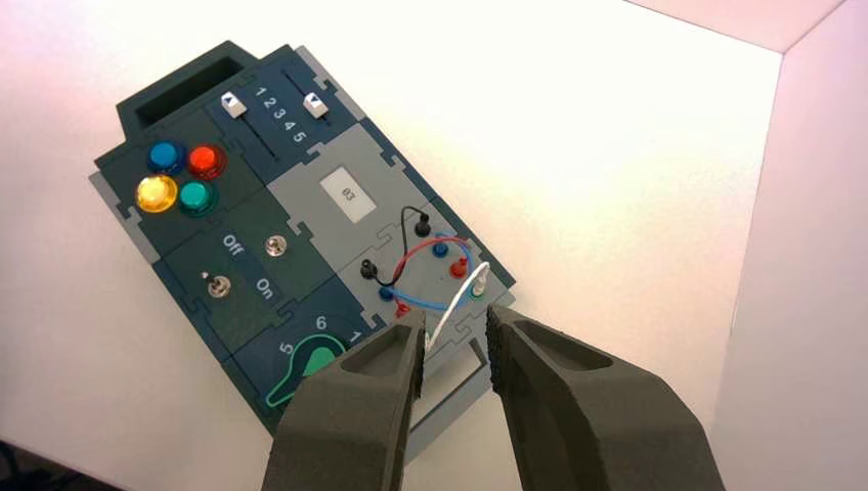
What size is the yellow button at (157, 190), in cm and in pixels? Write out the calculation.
True span ≈ 3.1 cm
Edges: (157, 175), (157, 212)
Apparent span = 212 − 175 = 37 px
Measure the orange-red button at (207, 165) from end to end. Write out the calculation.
True span ≈ 2.9 cm
Edges: (207, 145), (207, 179)
Apparent span = 179 − 145 = 34 px
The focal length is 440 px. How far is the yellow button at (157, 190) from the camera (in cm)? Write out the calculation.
Depth = focal length × true span ÷ apparent span = 440 × 3.1 ÷ 37 = 36.9 cm
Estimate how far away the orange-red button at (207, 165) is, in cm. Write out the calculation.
Depth = focal length × true span ÷ apparent span = 440 × 2.9 ÷ 34 = 37.5 cm
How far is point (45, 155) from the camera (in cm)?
46.2
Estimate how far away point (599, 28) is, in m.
0.550
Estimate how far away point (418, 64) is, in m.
0.520
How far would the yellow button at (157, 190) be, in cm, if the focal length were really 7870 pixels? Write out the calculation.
Depth = focal length × true span ÷ apparent span = 7870 × 3.1 ÷ 37 = 659.4 cm
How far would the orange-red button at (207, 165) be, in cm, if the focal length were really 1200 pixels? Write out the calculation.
Depth = focal length × true span ÷ apparent span = 1200 × 2.9 ÷ 34 = 102.4 cm
